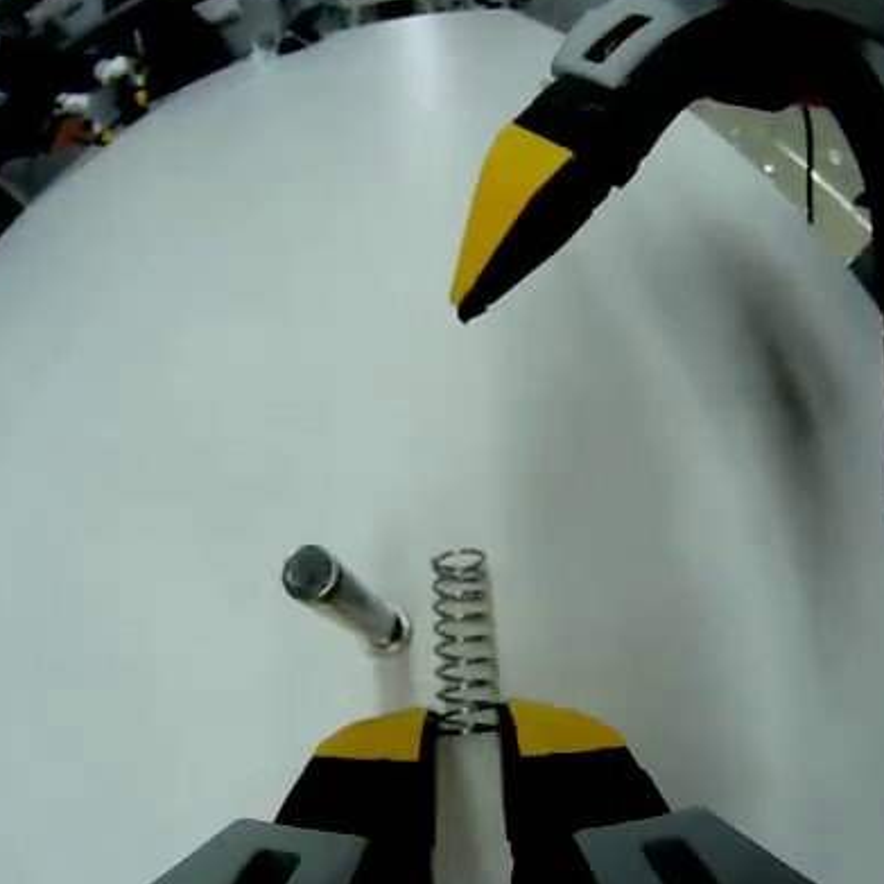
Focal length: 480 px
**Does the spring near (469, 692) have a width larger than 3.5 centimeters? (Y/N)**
N

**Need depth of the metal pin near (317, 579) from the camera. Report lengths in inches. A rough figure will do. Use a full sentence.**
The metal pin near (317, 579) is at a depth of 3 inches.

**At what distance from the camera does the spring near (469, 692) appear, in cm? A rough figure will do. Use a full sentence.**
The depth of the spring near (469, 692) is 12 centimeters.

